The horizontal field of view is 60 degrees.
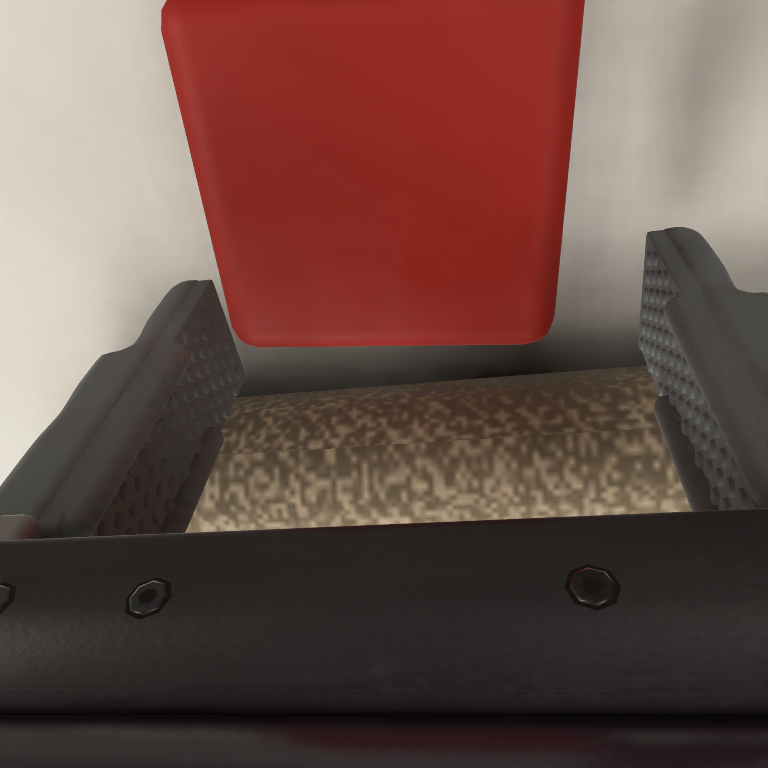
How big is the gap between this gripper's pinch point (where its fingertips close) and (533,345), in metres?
0.05

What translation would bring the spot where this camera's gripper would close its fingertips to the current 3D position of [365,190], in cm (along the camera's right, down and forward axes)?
(-1.2, -1.1, -5.7)

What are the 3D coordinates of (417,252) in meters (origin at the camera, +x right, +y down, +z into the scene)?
(0.005, -0.020, 0.101)

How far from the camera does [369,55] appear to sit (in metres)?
0.09

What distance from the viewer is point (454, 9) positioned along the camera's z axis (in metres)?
0.08

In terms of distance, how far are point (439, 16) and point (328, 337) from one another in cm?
5.1

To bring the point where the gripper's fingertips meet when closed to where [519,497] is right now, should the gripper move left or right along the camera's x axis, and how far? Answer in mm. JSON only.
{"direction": "right", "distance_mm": 23}

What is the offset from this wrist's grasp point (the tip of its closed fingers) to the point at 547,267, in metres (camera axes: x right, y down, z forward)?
(0.016, -0.001, -0.051)

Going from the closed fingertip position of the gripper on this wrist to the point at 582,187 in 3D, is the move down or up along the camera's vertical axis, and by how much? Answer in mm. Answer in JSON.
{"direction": "up", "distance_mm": 31}

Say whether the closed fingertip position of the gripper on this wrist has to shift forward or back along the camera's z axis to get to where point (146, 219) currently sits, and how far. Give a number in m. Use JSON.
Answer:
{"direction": "forward", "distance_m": 0.024}

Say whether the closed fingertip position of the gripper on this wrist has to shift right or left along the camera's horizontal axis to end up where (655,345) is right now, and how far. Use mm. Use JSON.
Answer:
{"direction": "right", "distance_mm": 46}

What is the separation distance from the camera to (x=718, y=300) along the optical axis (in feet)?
0.36

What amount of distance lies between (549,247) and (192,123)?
0.180 feet

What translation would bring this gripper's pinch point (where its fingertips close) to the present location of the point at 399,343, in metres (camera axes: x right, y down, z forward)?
(-0.007, 0.010, -0.040)

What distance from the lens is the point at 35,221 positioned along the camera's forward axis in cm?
18.0

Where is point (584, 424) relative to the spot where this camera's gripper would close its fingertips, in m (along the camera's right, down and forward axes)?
(0.039, 0.027, 0.008)

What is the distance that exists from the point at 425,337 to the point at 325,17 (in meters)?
0.05

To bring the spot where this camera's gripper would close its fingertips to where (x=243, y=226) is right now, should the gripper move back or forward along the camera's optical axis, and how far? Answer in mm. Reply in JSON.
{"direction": "back", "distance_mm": 52}

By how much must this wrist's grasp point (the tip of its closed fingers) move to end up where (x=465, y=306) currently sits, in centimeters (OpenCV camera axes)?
(0.3, 0.5, -4.7)

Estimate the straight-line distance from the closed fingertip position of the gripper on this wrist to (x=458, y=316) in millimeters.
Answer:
46
